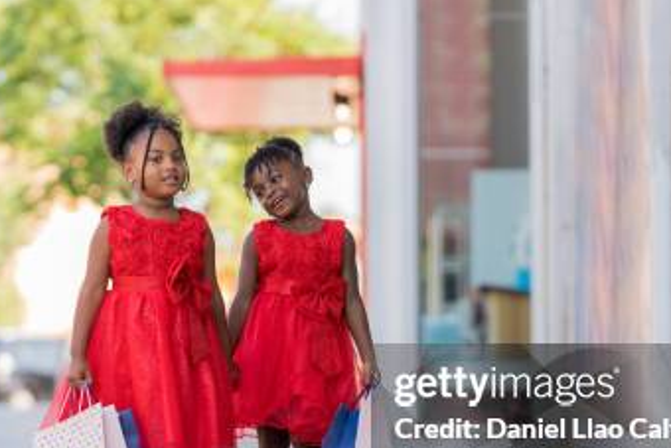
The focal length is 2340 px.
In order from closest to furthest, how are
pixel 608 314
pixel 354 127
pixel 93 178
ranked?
1. pixel 608 314
2. pixel 354 127
3. pixel 93 178

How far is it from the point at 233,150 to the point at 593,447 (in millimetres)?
25809

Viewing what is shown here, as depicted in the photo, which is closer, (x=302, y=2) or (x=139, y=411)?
(x=139, y=411)

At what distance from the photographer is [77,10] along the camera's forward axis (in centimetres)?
3899

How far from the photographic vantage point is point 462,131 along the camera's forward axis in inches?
765

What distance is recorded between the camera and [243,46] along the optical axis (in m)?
39.2

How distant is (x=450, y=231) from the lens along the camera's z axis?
19354 millimetres

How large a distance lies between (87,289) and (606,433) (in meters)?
5.10

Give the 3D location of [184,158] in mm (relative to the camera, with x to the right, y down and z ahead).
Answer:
(-506, -218, 7837)

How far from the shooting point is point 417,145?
1721cm

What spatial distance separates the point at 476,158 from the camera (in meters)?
19.4

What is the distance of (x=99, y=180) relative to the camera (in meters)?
37.1

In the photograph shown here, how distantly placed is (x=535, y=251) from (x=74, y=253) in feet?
196

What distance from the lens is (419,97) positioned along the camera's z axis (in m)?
19.2

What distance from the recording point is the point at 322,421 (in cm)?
807

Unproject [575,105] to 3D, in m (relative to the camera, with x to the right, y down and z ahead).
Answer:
(1.36, -0.67, 13.38)

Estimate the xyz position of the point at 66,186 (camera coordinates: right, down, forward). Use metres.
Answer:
(-4.30, -0.60, 37.28)

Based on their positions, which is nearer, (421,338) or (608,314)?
(608,314)

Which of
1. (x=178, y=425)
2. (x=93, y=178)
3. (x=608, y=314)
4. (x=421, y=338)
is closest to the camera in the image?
(x=178, y=425)

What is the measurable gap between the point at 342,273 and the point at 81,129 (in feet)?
97.5

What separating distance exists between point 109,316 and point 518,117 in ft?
39.1

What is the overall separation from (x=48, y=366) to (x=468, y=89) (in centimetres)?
2034

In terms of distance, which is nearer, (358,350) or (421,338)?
(358,350)
